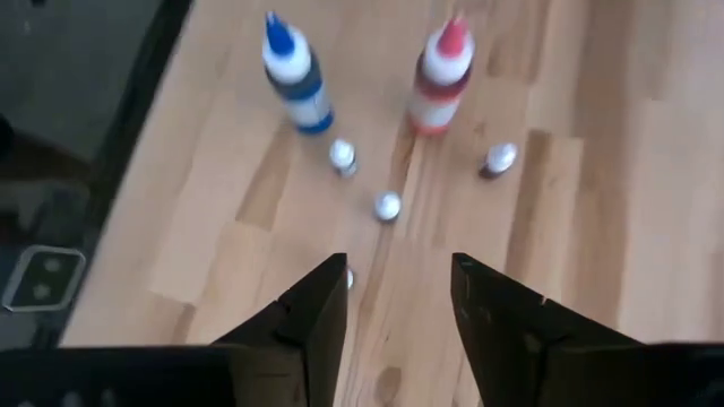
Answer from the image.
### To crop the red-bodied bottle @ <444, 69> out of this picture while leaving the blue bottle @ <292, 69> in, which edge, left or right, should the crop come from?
Right

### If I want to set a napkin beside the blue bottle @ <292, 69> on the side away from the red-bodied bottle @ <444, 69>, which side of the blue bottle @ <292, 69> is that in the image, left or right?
Left

